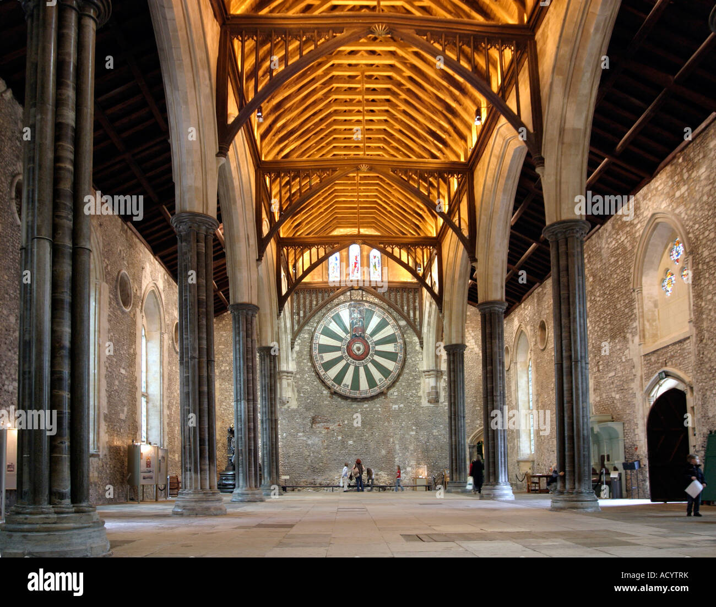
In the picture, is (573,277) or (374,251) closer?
(573,277)

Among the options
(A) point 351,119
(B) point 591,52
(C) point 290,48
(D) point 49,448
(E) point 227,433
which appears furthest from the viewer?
(E) point 227,433

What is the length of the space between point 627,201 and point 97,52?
10747mm

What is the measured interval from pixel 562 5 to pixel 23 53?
25.7 ft

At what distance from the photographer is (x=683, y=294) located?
48.4 ft

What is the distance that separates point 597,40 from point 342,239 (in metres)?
11.9

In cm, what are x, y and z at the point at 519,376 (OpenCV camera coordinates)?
(547, 249, 2642)

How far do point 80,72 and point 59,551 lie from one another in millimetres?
3770

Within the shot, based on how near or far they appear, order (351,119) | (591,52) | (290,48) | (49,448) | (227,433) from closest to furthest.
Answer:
(49,448) → (591,52) → (290,48) → (351,119) → (227,433)

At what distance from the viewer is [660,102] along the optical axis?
13.1 meters

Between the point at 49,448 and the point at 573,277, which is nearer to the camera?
the point at 49,448

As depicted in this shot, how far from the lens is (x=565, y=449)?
11352 millimetres

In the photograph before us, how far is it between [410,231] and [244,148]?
426 inches

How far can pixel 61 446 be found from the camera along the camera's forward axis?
5805mm

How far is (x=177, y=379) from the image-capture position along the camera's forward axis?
914 inches

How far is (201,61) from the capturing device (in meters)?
11.6

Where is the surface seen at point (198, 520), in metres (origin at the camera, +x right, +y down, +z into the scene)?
(-2.02, 2.75, 9.87)

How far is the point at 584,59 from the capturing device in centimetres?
1145

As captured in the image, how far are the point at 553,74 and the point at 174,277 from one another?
14.2 m

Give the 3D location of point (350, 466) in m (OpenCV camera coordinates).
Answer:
(-0.28, 5.80, 27.59)

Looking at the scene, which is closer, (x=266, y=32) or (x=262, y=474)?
(x=266, y=32)

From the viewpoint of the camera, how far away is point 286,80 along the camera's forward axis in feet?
41.3

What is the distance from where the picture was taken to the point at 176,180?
11734 millimetres
